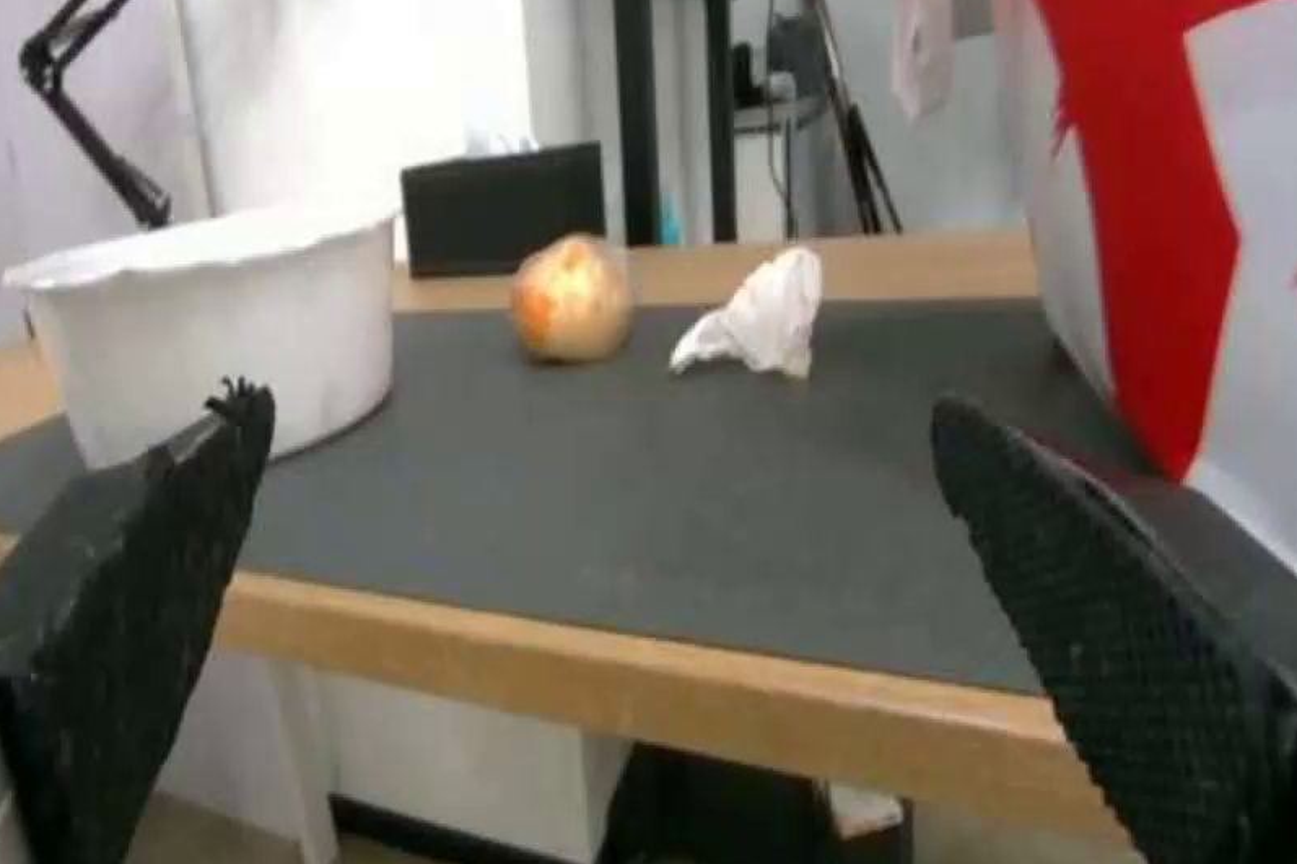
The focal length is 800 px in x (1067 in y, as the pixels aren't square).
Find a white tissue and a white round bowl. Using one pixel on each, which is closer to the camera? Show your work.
White tissue: pixel (764, 326), depth: about 49.1 cm
White round bowl: pixel (264, 296), depth: about 41.4 cm
Compare the depths: 41.4 < 49.1
Closer: white round bowl
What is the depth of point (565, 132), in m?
1.058
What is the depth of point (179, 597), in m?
0.095
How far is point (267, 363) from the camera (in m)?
0.426
